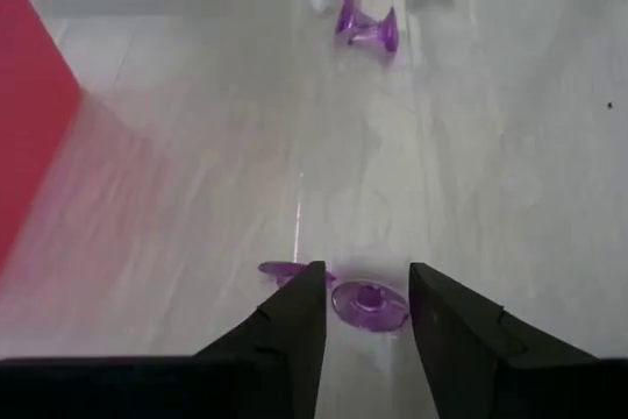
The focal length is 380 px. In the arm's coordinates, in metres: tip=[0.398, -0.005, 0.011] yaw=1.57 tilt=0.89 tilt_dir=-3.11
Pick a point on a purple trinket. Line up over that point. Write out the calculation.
Purple trinket: at (369, 305)
Spot straight below the gripper: (368, 292)
Error right in the picture ≈ 0.001 m
Error up in the picture ≈ -0.004 m
Picture right, in the arm's axes = (cos(yaw), sin(yaw)) = (cos(1.57), sin(1.57)) = (0.001, 1.000)
Picture up, in the arm's axes = (-sin(yaw), cos(yaw)) = (-1.000, 0.001)
Move = error right × picture right + error up × picture up = 0.001 × (0.001, 1.000) + (-0.004) × (-1.000, 0.001) = (0.004, 0.001) m
Target = tip + move = (0.398, -0.005) + (0.004, 0.001) = (0.402, -0.004) m
Length of the move = √(0.004² + 0.001²) = 0.004 m
Lined up before moving (within 0.02 m)? 0.004 < 0.02, so yes
